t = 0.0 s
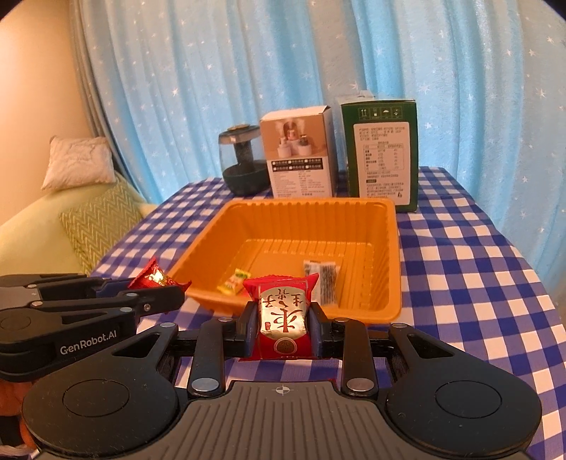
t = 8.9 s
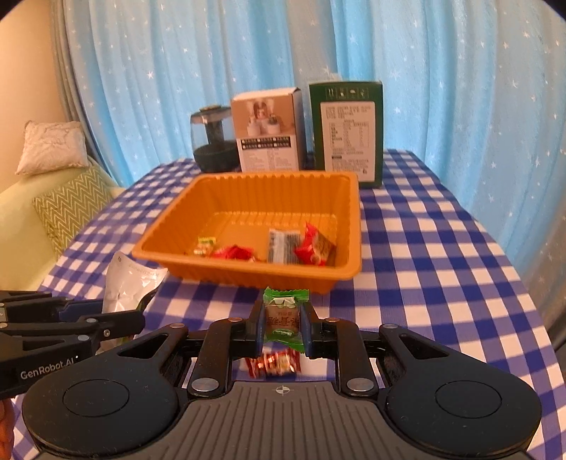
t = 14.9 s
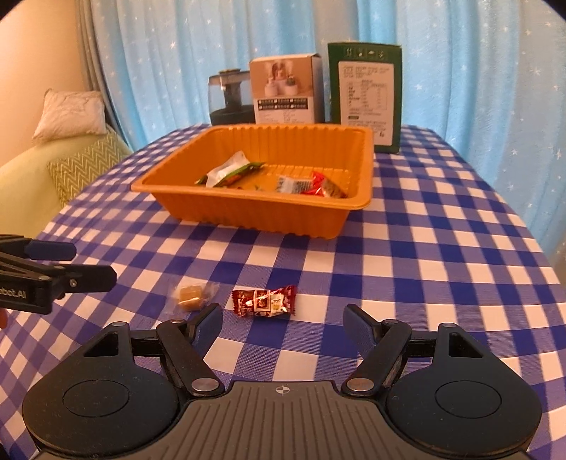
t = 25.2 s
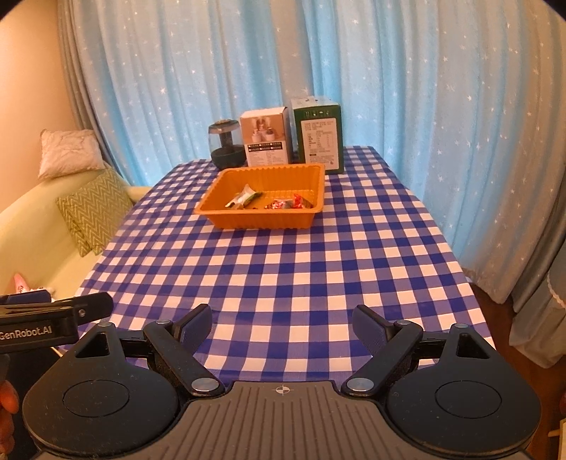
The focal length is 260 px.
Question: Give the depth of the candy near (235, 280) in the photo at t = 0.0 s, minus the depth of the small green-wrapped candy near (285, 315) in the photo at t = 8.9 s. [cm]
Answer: 23.6

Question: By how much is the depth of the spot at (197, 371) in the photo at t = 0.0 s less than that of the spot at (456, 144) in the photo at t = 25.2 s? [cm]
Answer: 73.6

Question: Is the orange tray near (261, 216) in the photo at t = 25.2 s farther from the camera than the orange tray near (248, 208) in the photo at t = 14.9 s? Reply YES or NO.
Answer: YES

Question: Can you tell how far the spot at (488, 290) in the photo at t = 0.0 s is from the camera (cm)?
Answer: 27.1

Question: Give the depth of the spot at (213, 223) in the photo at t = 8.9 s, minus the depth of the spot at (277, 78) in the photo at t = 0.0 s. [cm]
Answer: -27.4

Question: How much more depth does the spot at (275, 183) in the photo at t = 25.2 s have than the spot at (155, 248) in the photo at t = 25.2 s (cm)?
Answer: 10.8

